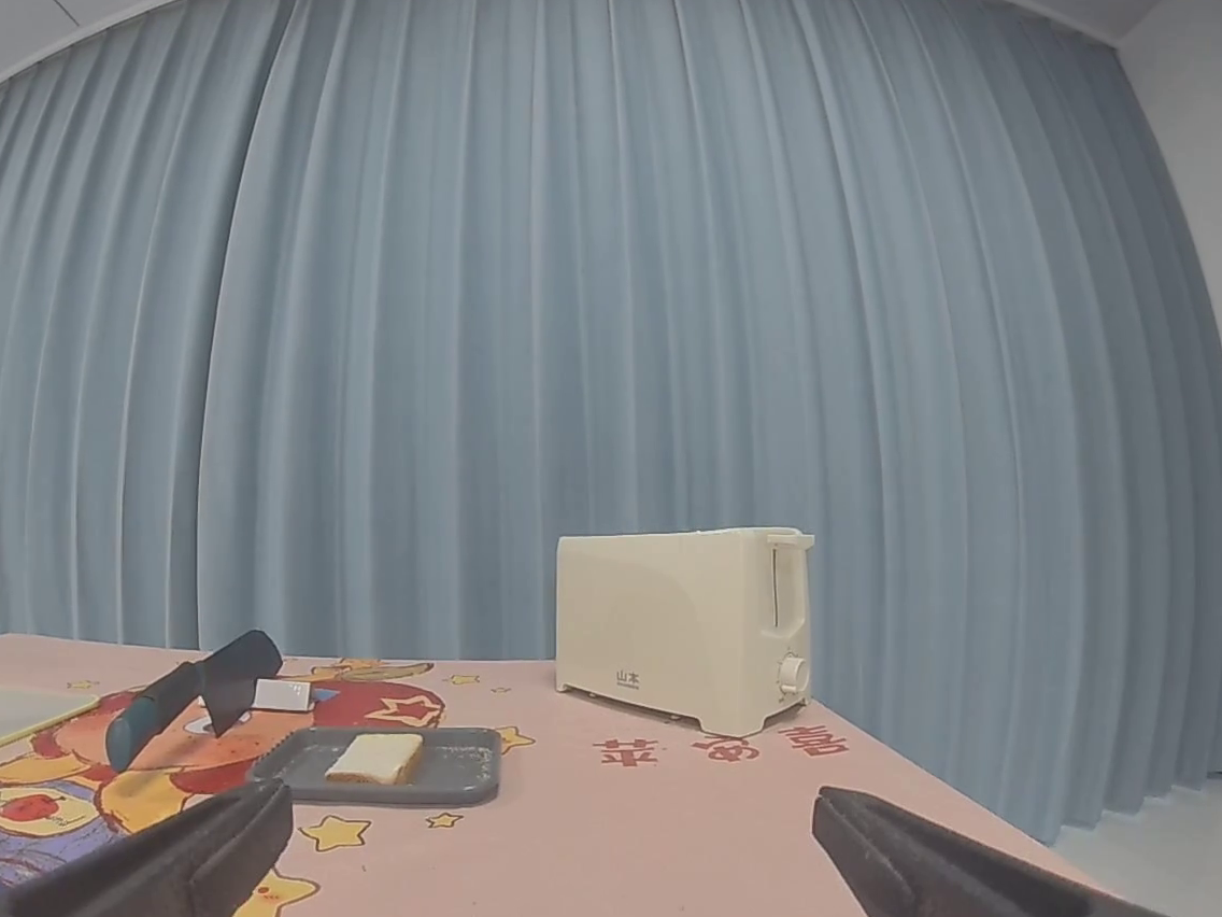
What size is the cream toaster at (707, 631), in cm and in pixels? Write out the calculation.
True size ≈ 23.1 cm
Opposite edges: (556, 631), (808, 631)
Size in pixels = 808 − 556 = 252 px
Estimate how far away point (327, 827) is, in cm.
26.7
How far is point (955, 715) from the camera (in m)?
1.137
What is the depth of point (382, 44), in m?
1.287
